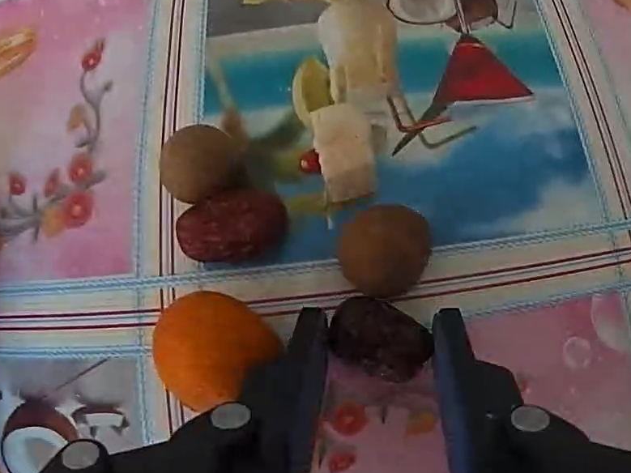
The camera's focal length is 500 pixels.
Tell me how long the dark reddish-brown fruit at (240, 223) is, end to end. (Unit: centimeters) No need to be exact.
3 centimeters
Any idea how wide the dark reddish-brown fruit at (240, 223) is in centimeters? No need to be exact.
2 centimeters
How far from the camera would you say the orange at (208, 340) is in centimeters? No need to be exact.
11 centimeters
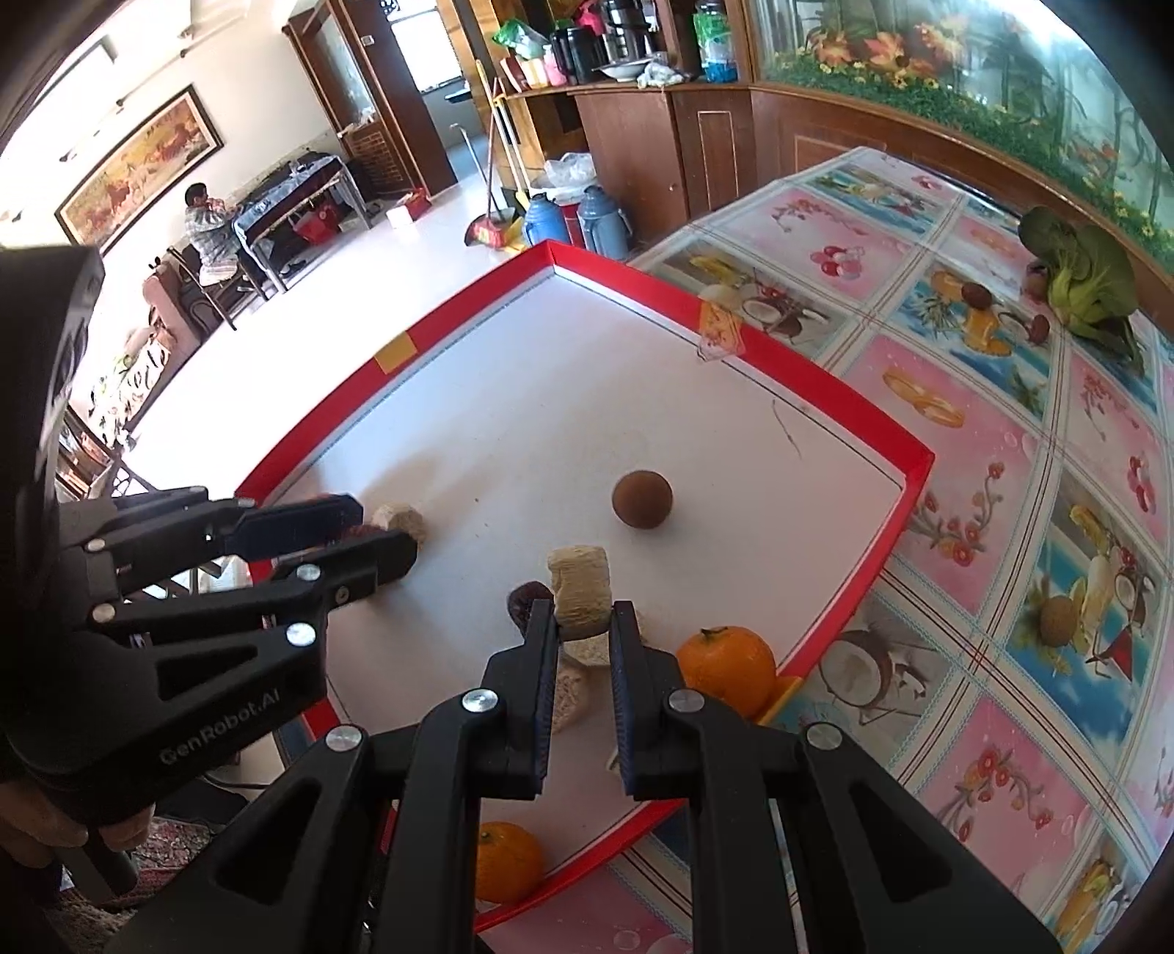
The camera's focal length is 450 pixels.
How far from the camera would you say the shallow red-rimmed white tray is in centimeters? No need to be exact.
23 centimeters
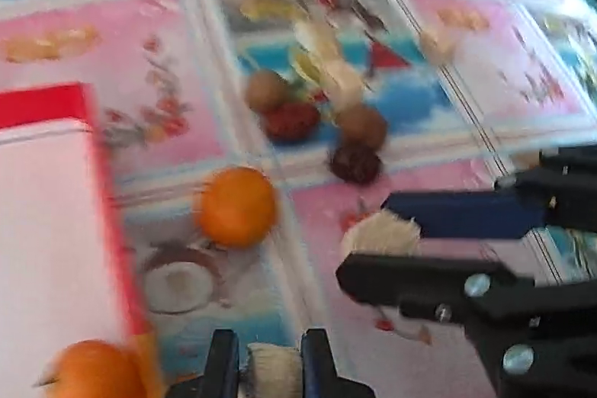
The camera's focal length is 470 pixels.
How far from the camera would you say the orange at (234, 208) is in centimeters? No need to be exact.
18 centimeters
